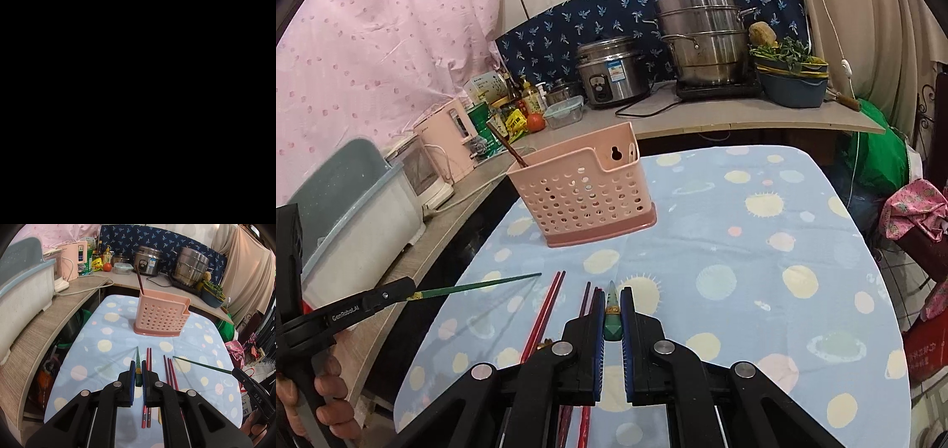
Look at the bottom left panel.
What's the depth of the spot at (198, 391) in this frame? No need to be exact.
That's 25 cm.

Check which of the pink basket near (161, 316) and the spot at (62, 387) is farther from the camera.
The pink basket near (161, 316) is further.

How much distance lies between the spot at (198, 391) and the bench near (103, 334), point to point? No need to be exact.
About 36 cm, straight-line.

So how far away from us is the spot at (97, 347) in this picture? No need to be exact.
It's 30 cm away.

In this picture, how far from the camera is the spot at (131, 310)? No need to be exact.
The spot at (131, 310) sits about 47 cm away.

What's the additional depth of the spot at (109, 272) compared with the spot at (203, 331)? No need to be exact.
Just about 26 cm.

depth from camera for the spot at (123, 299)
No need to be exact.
Looks like 52 cm.

